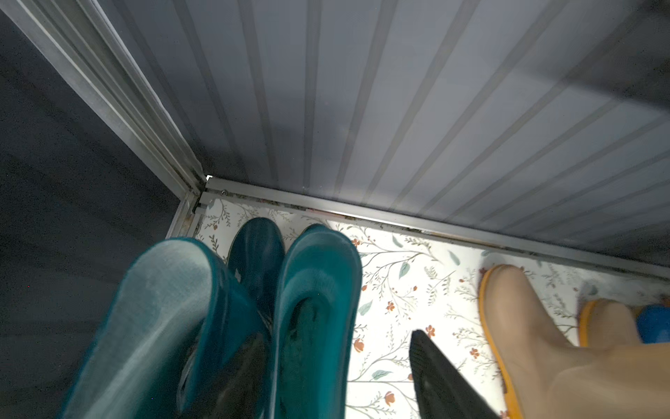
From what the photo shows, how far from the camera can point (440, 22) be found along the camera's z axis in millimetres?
182

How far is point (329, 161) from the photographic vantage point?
35.2 cm

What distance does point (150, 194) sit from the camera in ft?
1.165

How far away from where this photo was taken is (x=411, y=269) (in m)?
0.401

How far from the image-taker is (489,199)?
38.1 cm

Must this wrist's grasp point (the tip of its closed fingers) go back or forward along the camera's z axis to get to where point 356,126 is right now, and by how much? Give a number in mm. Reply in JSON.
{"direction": "forward", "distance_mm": 191}

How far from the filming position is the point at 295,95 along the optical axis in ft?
0.846

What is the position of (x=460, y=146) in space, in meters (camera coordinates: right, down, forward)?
(0.155, -0.072, 0.289)

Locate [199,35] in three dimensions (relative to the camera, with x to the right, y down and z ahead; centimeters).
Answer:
(-12.5, -14.9, 21.6)

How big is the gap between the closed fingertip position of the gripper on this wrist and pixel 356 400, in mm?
299

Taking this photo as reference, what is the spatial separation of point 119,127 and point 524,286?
1.978ft

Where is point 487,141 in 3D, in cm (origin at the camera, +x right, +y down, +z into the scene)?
(18.0, -7.4, 27.6)

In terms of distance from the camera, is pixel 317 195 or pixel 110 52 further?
pixel 317 195

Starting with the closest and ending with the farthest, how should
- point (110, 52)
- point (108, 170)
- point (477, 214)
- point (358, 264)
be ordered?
point (358, 264) < point (110, 52) < point (108, 170) < point (477, 214)

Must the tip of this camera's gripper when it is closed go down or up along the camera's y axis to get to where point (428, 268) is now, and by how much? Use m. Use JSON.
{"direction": "down", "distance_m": 0.046}

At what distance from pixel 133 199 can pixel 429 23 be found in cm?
40.1

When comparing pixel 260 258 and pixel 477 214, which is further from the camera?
pixel 477 214

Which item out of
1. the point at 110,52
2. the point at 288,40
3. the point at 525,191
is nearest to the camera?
the point at 288,40

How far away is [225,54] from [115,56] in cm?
11.2

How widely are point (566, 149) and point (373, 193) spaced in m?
0.251

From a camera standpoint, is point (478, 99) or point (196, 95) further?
point (196, 95)

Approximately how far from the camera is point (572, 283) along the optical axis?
0.434 metres

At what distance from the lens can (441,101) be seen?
0.240 m

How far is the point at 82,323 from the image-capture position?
0.905 ft

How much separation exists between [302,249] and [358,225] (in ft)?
1.004

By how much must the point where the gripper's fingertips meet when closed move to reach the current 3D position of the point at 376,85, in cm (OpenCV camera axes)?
(4.2, -16.6, 13.9)

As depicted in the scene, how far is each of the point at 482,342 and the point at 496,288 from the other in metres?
0.084
